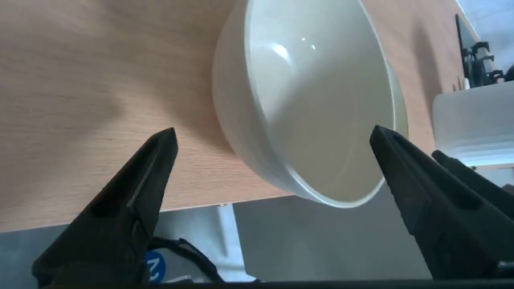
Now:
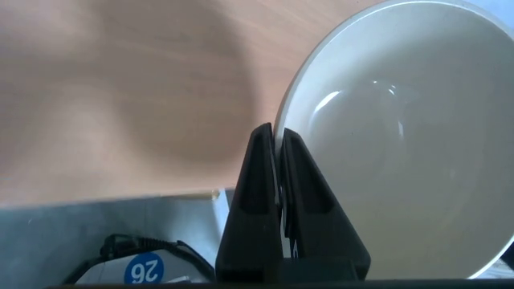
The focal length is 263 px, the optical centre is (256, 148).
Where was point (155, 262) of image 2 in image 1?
[157, 260]
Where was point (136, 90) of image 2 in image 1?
[141, 96]
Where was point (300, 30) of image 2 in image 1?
hidden
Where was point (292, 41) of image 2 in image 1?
hidden
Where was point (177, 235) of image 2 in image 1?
[180, 233]
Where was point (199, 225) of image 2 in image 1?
[202, 223]
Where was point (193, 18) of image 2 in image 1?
[205, 13]
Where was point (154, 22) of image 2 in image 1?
[162, 17]
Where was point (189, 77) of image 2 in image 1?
[200, 80]
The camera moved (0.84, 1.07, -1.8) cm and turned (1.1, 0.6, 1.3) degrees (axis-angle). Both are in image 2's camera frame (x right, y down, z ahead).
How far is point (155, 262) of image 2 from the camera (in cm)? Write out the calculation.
Match in image 1: (157, 260)
Lens distortion: small
Without the rotation = (157, 260) rotated by (-1.1, -0.6, -1.3) degrees = (156, 269)
Disparity in y = 269 - 262 = 7 px, too small to triangulate
Estimated depth ≈ 64.6 cm
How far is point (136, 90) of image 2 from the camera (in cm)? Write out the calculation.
Match in image 1: (141, 96)
Lens distortion: small
Without the rotation = (141, 96) rotated by (-1.1, -0.6, -1.3) degrees = (137, 104)
Disparity in y = 104 - 90 = 14 px
Pixels from centre = 104 - 148 = -44 px
Depth = (focal length × move down - pixels from centre × move ahead) / disparity = (263 × 1.07 - (-44) × (-1.8)) / 14 = (281.41 - 79.2) / 14 = 202.21 / 14 = 14.4 cm
